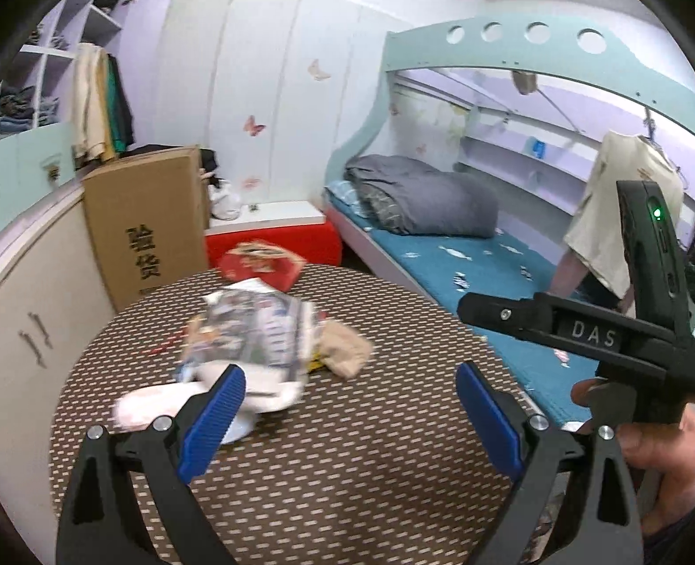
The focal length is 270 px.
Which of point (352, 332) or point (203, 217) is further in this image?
point (203, 217)

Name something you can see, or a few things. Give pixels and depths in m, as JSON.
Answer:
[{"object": "round dotted table", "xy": [369, 473], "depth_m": 0.194}]

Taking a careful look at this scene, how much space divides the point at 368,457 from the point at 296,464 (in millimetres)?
64

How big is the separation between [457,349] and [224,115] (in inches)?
63.67

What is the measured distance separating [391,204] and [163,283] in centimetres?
110.9

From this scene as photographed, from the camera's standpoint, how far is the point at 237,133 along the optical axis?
1330 millimetres

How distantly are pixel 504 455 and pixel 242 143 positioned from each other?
1.719 metres

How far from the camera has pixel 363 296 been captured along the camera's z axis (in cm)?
40.8

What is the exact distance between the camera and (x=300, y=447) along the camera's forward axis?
207 mm

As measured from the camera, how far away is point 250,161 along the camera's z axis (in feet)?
4.816

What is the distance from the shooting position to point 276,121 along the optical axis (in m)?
1.386

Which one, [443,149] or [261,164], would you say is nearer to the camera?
[261,164]

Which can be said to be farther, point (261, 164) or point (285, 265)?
point (261, 164)

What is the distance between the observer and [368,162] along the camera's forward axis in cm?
160.9

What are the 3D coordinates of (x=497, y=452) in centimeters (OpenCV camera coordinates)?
(5.0, 5.6, 6.7)

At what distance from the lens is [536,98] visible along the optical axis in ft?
4.132

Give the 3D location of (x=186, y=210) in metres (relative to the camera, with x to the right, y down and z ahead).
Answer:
(-0.576, -0.260, 0.827)

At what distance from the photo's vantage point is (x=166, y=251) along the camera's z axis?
0.862 metres
